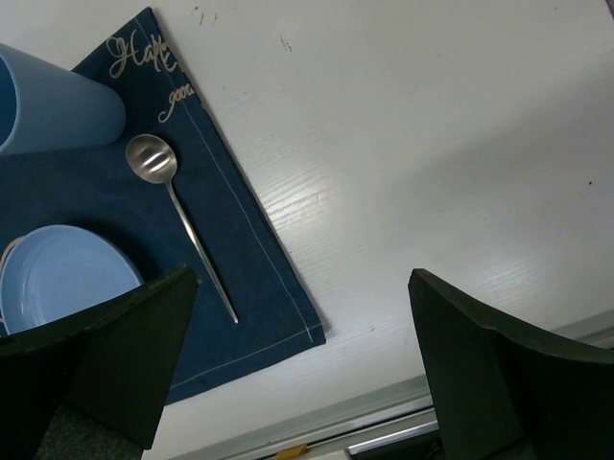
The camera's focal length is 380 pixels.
| line length the surface at (x=31, y=162) to the surface at (x=408, y=47) (centimeters) | 41.6 |
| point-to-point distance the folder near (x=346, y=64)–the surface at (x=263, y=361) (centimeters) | Can't see any folder |
| the surface at (x=33, y=127) distance from lens (centimeters) | 27.5 |
| camera range to the spoon (centimeters) | 36.8 |
